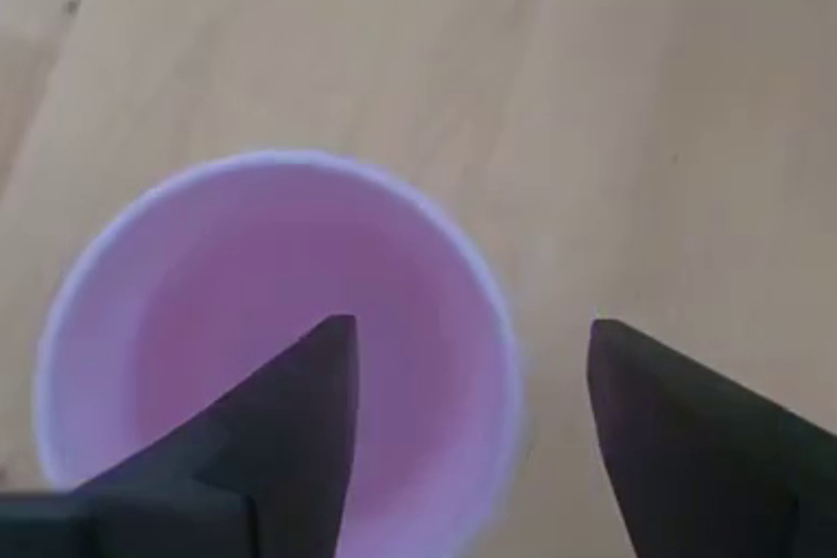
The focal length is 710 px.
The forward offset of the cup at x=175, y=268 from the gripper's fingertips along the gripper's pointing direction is 3.6 cm.
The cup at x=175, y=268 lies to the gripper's left.
